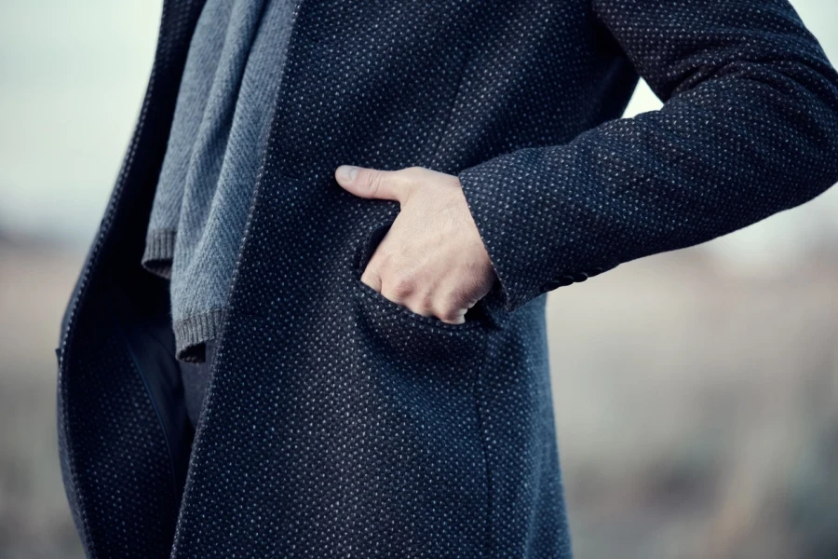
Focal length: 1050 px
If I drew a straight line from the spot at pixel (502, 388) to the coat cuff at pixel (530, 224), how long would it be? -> 18.9 cm
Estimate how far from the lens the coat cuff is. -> 95.8 cm
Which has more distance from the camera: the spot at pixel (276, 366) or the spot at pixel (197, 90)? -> the spot at pixel (197, 90)
